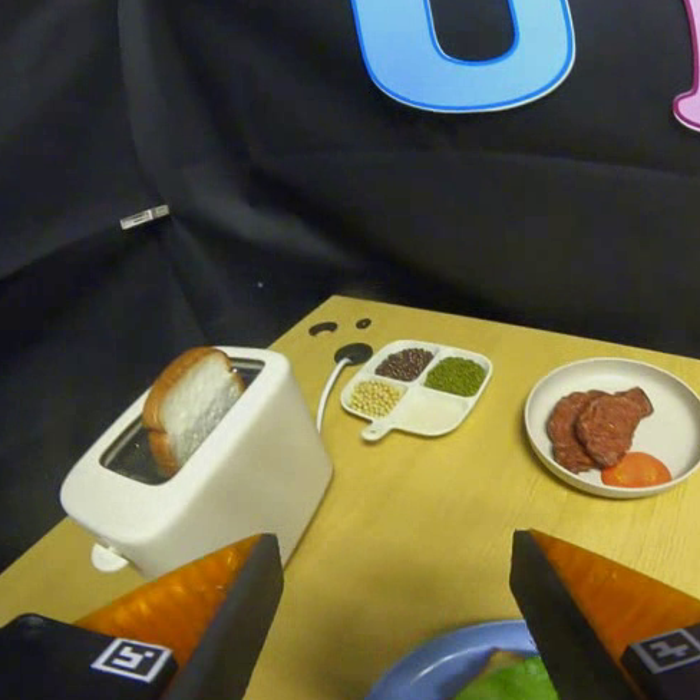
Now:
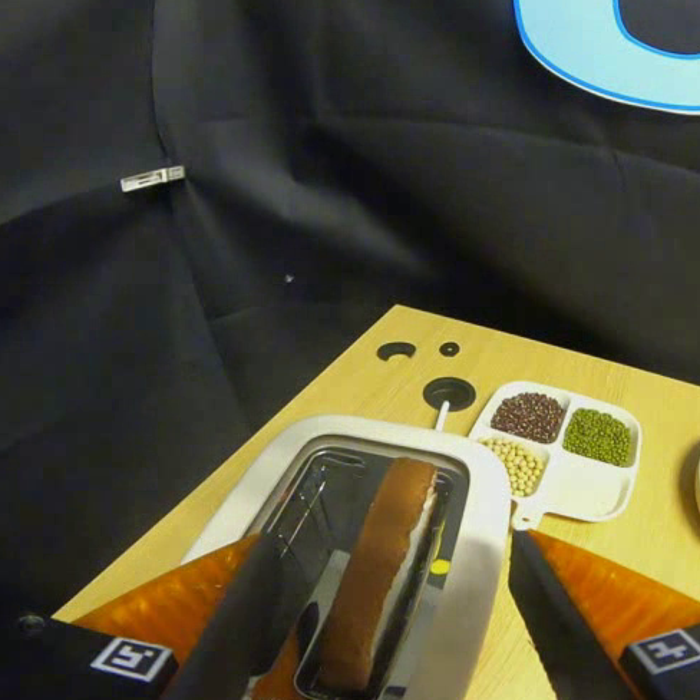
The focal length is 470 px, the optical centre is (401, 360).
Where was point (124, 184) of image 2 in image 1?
[123, 223]
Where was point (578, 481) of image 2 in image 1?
[425, 406]
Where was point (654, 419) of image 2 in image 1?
[509, 361]
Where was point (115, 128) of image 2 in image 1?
[112, 178]
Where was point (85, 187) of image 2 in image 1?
[95, 227]
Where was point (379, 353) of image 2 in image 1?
[310, 331]
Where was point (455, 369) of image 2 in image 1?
[363, 337]
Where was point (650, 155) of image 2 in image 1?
[487, 149]
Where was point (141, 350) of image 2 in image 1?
[149, 347]
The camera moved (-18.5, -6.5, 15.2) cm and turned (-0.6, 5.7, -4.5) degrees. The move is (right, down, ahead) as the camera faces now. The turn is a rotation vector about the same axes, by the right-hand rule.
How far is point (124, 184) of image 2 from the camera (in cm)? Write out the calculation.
In image 1: (123, 223)
Lens distortion: too large to triangulate
Estimated depth ≈ 53.7 cm
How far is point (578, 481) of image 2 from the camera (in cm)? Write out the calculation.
In image 1: (425, 406)
Lens distortion: too large to triangulate
Estimated depth ≈ 37.5 cm
